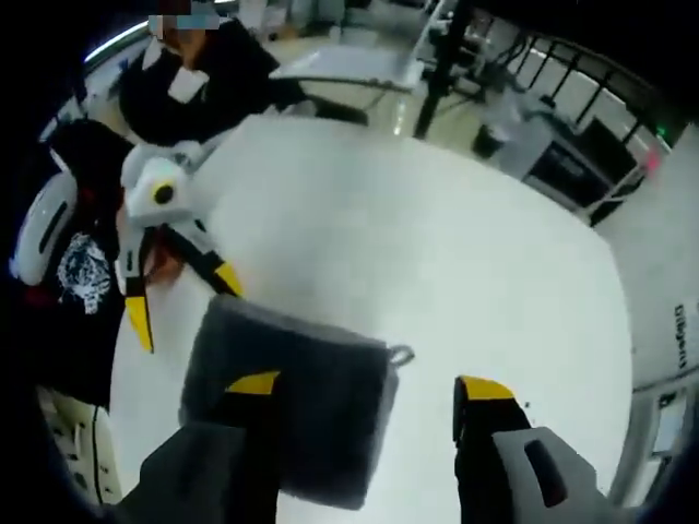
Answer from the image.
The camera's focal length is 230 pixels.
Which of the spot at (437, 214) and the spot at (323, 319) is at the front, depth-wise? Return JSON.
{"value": "spot at (323, 319)"}
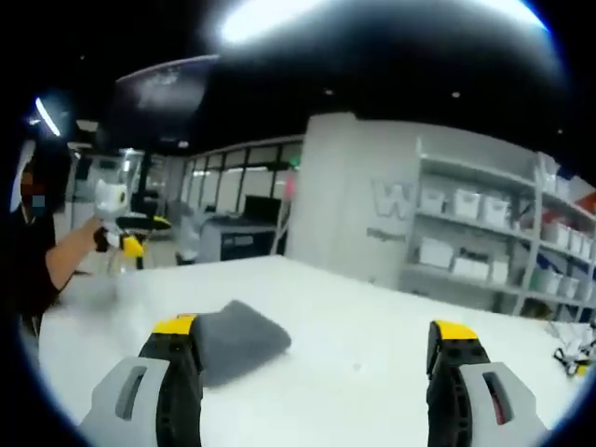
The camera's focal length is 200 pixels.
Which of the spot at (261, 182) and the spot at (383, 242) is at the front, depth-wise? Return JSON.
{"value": "spot at (383, 242)"}
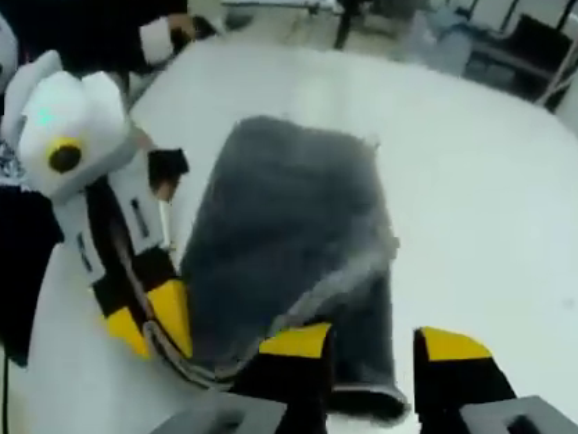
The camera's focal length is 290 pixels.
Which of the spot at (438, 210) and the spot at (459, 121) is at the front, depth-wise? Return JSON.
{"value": "spot at (438, 210)"}
